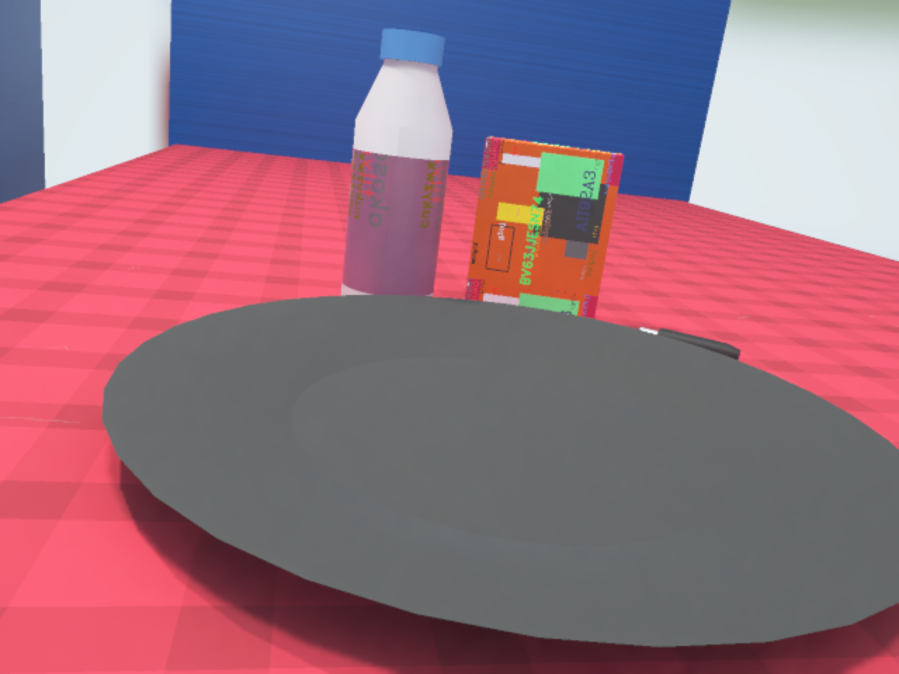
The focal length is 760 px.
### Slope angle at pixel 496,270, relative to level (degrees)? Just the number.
90

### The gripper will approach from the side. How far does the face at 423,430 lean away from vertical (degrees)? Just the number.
90

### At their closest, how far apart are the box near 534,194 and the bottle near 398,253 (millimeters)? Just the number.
32

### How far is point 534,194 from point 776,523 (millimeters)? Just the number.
251

